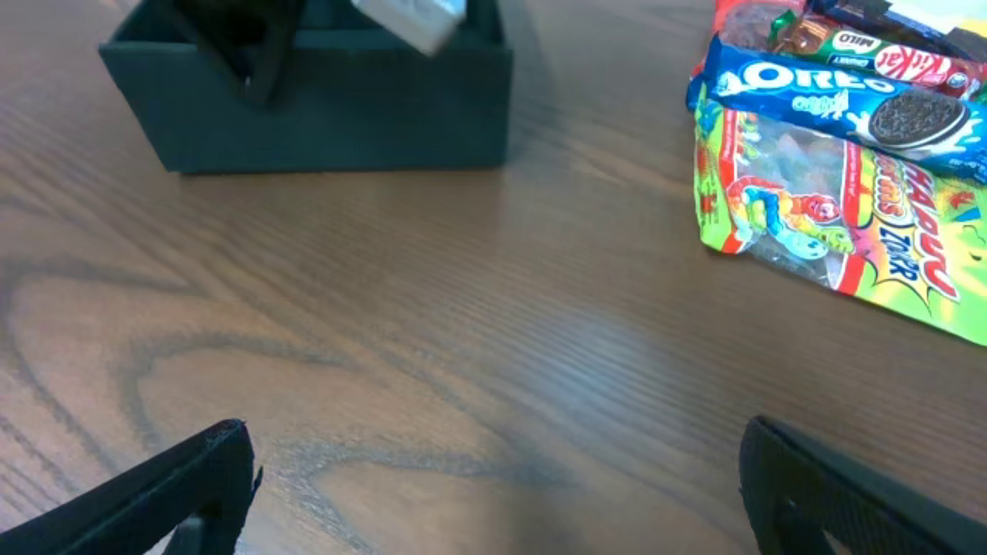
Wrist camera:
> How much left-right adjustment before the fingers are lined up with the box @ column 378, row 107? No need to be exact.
Left by 6 centimetres.
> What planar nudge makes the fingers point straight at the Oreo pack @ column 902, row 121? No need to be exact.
Right by 25 centimetres / up by 3 centimetres.
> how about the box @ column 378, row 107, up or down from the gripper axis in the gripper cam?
Up.
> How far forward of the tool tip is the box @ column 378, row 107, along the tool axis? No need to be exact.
21 centimetres.
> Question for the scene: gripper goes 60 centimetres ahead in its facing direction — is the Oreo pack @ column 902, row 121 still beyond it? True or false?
False.
